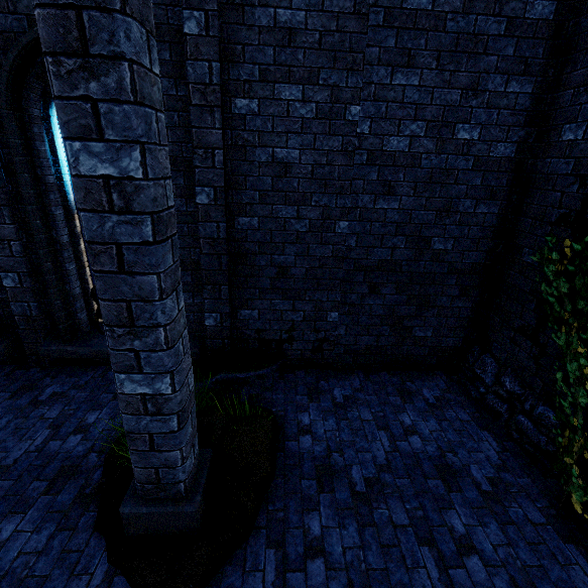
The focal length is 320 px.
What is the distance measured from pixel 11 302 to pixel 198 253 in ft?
9.97

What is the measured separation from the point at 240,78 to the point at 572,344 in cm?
497

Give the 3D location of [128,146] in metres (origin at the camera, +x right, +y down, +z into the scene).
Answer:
(-0.95, -0.84, 1.88)

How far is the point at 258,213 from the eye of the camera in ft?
15.7

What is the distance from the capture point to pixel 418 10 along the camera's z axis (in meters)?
3.95

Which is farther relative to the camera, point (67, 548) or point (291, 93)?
point (291, 93)

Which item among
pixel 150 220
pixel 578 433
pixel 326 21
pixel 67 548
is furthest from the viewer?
pixel 326 21

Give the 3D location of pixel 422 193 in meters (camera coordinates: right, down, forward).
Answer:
(1.88, -1.47, 4.73)

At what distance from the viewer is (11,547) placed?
9.79ft

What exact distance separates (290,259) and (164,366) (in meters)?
2.97

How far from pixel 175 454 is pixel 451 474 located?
3.25 metres

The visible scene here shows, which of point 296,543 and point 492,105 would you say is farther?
point 492,105

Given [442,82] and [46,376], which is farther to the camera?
[46,376]

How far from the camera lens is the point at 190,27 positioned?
390 centimetres

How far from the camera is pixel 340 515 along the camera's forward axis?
336 cm

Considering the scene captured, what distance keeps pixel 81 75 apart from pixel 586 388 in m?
5.18

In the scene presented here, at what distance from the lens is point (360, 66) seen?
4.14 m

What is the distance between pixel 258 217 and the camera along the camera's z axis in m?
4.79

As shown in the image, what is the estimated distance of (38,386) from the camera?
5.09 meters

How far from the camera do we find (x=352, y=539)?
3148 mm

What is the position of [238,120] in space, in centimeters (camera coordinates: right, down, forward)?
(-73, -229, 432)

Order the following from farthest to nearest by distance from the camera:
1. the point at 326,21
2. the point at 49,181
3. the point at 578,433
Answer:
the point at 49,181 > the point at 326,21 > the point at 578,433

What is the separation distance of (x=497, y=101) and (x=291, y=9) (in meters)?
2.89
